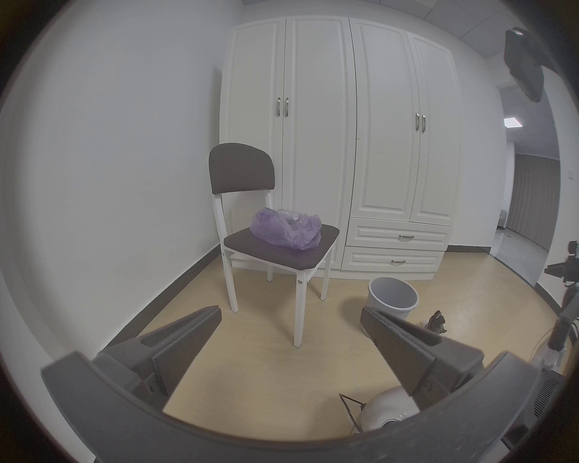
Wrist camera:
what's the real distance pixel column 283, row 281 to pixel column 370, row 129
In cm, please. Reply in plain English. Just about 106.1 cm.
Compute the depth of pixel column 283, row 170 in camera coordinates. In cm, please. Reply in plain English. Its depth is about 84.4 cm.
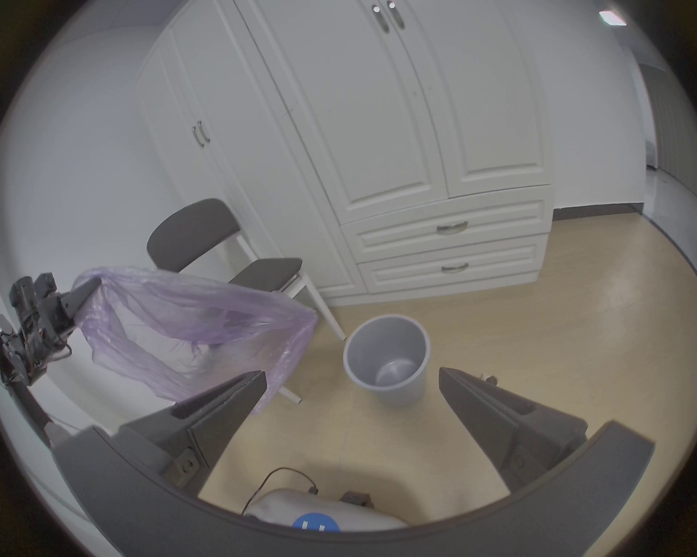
what's the real distance pixel column 486, row 156 to pixel column 461, row 402
In cm, please. Reply in plain English. Just about 66.4 cm.
Compute the depth of pixel column 383, row 438 in camera coordinates. In cm, please. Reply in plain English. Its depth is about 46.3 cm.
